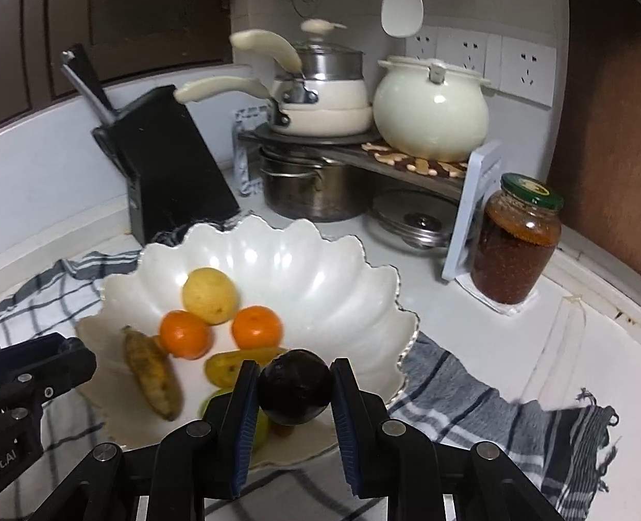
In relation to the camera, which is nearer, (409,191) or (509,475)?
(509,475)

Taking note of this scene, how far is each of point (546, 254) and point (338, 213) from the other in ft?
1.037

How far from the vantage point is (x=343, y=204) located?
1.633 feet

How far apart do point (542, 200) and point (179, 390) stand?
40.5 centimetres

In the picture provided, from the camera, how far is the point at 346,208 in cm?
50.3

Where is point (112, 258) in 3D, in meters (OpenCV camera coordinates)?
(-0.298, -0.008, 0.387)

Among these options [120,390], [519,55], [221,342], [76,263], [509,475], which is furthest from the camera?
[76,263]

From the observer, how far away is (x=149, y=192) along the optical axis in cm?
39.1

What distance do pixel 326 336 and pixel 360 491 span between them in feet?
0.804

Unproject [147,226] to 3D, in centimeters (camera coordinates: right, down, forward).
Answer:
(-24.9, -5.3, 41.1)

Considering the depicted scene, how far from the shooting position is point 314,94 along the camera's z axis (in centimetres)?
41.2

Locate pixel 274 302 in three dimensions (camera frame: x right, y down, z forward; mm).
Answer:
(-49, 45, 342)

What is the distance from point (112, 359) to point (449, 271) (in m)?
0.371

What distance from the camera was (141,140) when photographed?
13.74 inches

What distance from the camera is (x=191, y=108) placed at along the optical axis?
1.535 feet

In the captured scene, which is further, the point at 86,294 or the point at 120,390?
the point at 86,294

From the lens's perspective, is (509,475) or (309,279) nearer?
(509,475)

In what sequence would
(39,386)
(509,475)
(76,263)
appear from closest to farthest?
(509,475) < (39,386) < (76,263)

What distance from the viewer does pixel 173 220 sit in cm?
43.7

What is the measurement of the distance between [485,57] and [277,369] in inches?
19.96

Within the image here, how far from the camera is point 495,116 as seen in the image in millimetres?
400

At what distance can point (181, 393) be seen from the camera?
237 millimetres

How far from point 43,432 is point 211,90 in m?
0.428
